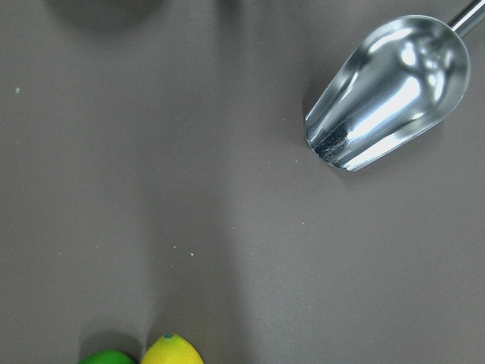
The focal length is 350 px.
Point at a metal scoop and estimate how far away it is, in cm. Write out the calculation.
Position in the image: (403, 80)
Edge pixels: (372, 32), (431, 127)
Apparent span = sqrt((431 - 372)**2 + (127 - 32)**2) = 112 px
Actual span ~ 10.0 cm
Depth = focal length * actual span / apparent span = 350 * 10.0 / 112 = 31.2 cm
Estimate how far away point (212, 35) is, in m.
0.343
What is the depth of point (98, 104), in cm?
35.5
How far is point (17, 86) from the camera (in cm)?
35.9
